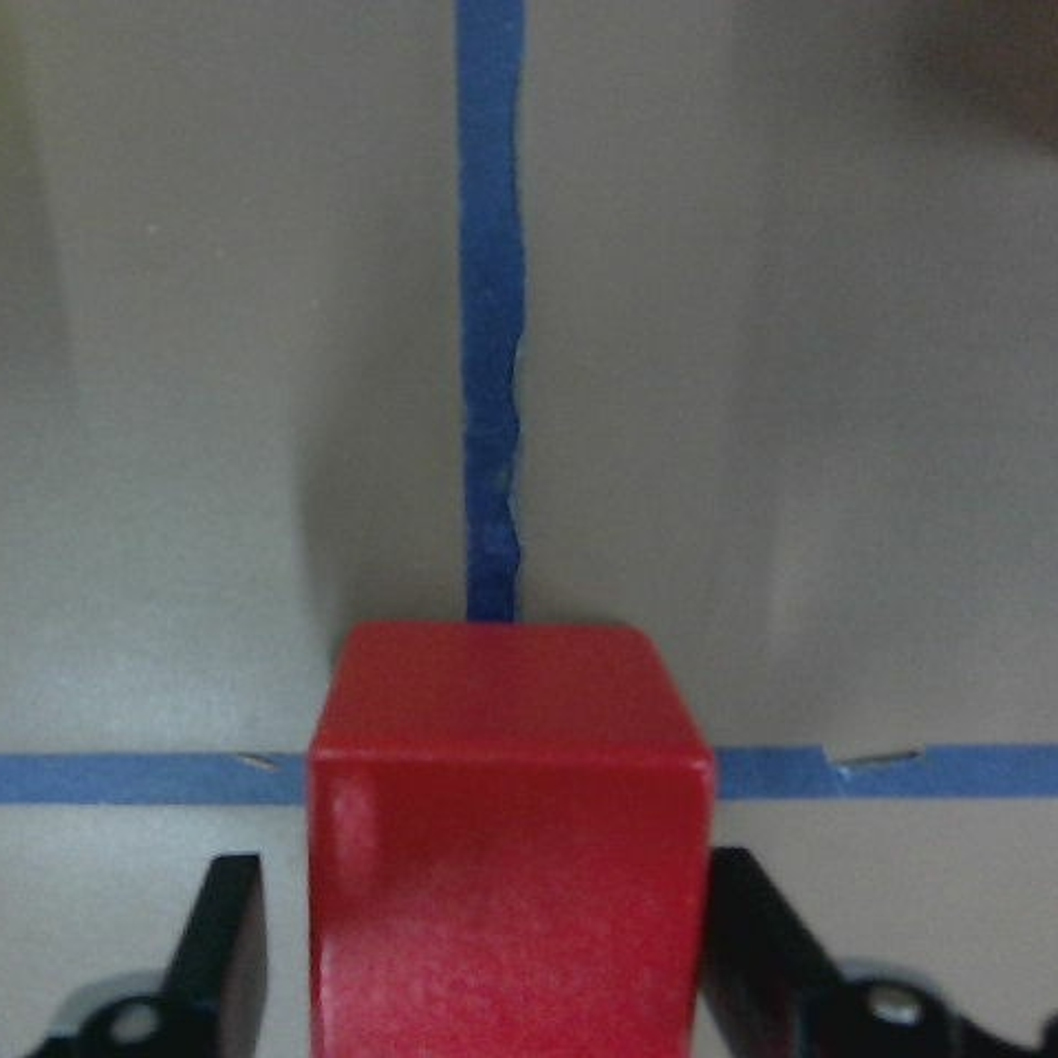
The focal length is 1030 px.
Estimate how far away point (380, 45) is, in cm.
14.9
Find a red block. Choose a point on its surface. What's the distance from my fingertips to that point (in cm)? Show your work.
Where the fingertips would meet: at (476, 898), depth: about 16.0 cm
Red block: at (512, 776), depth: about 12.3 cm
Ahead = object depth - fingertip depth = 12.3 - 16.0 = -3.7 cm
Right of the fingertips: about 0.2 cm
Down from the fingertips: about -2.8 cm
Total distance = sqrt(ahead^2 + right^2 + down^2) = sqrt((-3.7)^2 + 0.2^2 + (-2.8)^2) = 4.6 cm
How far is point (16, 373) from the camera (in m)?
0.16
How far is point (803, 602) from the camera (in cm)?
16.5
